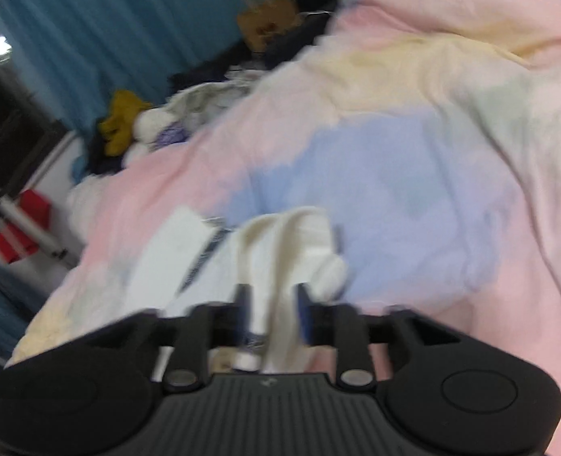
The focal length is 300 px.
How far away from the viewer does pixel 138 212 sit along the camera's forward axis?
0.394 m

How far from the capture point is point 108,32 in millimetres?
1044

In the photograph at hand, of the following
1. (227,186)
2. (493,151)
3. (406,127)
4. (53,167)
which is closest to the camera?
(493,151)

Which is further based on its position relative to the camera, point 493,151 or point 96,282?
point 96,282

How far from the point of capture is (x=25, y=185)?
121.5 cm

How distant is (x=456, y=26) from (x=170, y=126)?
855mm

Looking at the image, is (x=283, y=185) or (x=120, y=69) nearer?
(x=283, y=185)

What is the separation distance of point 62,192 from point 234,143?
4.685 ft

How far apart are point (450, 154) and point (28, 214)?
169.1 centimetres

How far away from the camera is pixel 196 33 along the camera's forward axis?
126.8 cm

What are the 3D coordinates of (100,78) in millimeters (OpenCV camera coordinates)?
(-851, -710, 1112)

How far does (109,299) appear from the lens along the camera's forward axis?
365 millimetres

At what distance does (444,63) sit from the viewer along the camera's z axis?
30.6 cm

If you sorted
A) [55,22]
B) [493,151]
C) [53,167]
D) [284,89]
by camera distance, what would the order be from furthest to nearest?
1. [53,167]
2. [55,22]
3. [284,89]
4. [493,151]

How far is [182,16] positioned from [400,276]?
158.7cm

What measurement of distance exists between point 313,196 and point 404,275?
0.447ft

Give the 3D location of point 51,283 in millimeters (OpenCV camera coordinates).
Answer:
(-1325, 329, 1351)

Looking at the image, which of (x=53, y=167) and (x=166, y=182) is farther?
(x=53, y=167)

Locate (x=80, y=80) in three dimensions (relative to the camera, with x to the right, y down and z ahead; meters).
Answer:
(-0.933, -0.690, 1.056)

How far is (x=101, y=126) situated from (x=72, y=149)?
437mm

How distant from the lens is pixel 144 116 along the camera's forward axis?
2.985 ft

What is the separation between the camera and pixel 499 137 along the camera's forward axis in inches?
8.54

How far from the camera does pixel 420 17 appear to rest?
39.8cm
